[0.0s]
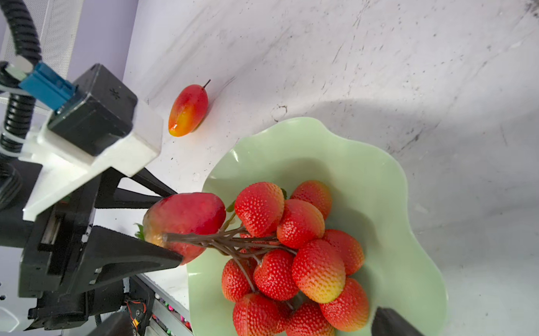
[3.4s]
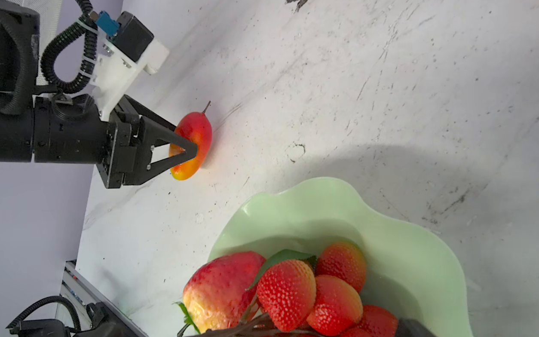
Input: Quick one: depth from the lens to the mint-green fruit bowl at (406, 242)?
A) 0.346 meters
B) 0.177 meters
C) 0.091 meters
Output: B
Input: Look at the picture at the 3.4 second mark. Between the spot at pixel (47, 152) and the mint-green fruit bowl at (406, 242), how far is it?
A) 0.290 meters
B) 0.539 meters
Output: A
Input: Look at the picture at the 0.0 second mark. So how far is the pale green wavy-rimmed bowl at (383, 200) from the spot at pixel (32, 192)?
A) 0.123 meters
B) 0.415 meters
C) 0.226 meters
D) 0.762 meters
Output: C
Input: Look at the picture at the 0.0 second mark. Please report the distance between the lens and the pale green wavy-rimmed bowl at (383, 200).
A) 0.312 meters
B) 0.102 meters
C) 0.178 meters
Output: C
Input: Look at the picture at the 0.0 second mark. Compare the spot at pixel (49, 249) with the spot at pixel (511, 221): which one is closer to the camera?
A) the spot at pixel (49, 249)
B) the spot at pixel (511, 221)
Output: A
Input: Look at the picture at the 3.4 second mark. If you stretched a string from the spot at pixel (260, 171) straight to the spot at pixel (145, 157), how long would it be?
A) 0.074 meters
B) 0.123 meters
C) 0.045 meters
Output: B
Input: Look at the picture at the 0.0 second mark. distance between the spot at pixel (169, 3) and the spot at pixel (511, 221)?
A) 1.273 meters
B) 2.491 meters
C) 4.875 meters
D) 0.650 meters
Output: D
